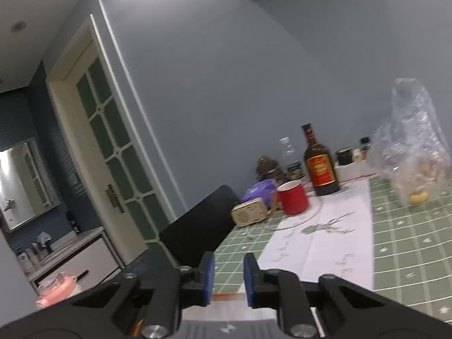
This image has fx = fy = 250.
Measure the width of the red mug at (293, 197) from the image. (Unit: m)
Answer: Around 0.088 meters across.
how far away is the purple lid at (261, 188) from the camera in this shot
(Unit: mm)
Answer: About 869 millimeters from the camera.
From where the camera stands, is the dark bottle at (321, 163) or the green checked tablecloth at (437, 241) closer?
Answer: Going with the green checked tablecloth.
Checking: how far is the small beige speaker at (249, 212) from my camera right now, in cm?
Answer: I'd say 84.6 centimeters.
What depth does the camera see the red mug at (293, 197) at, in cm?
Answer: The camera is 76.3 centimeters from the red mug at (293, 197).
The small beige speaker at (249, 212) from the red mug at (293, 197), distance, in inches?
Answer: Roughly 6.4 inches.
